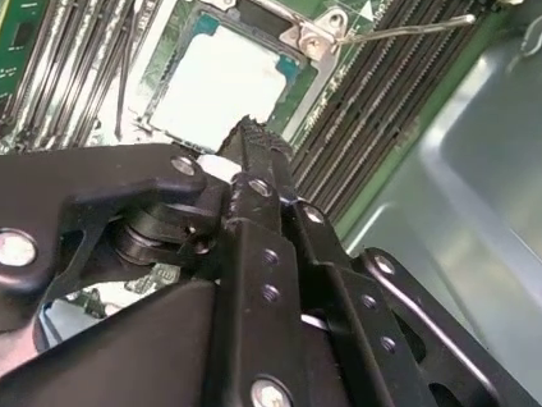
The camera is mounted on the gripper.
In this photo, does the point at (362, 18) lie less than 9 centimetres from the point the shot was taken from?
No.
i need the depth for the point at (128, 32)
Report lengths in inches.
7.8 inches from the camera.
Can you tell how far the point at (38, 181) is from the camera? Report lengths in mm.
I'd say 80 millimetres.
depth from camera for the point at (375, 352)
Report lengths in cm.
The camera is 8.3 centimetres from the point at (375, 352).
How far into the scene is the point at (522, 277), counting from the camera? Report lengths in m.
Somewhere near 0.165 metres.
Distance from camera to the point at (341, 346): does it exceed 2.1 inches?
Yes.
